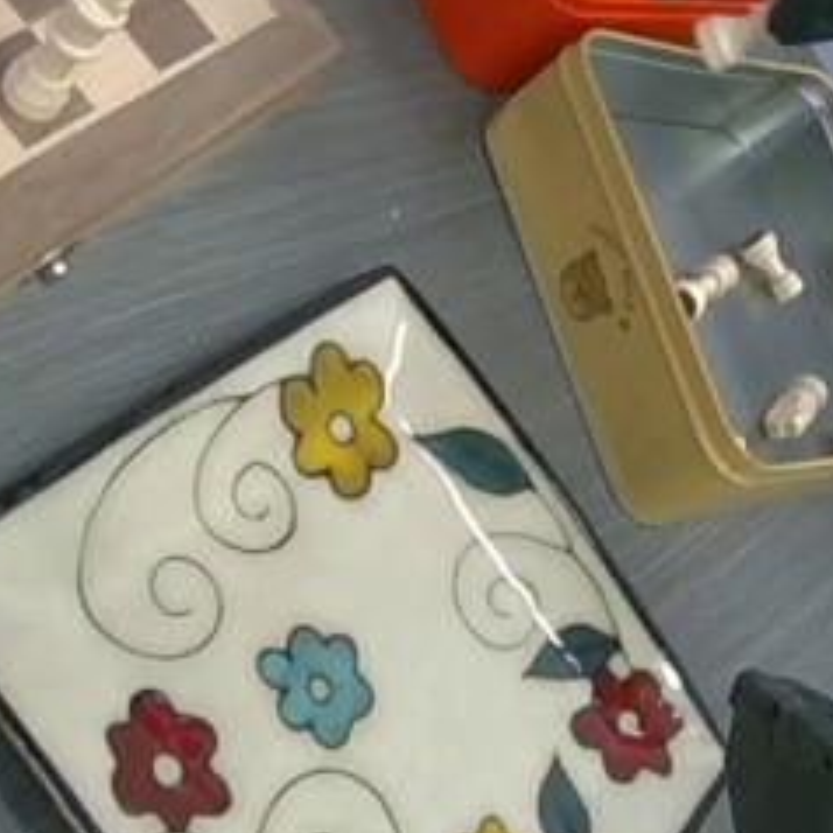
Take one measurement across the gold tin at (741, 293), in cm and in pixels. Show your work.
Physical span: about 19.1 cm
Opposite edges: (649, 42), (813, 489)
Span in the image = sqrt((813 - 649)^2 + (489 - 42)^2) = 476 px
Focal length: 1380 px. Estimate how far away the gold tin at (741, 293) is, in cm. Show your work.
Distance from the camera = focal length * physical span / span in the image = 1380 * 19.1 / 476 = 55.4 cm
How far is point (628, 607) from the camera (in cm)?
46.7
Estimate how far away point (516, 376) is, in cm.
50.8
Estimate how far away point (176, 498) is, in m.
0.38
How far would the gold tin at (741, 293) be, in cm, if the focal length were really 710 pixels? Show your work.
Distance from the camera = focal length * physical span / span in the image = 710 * 19.1 / 476 = 28.5 cm
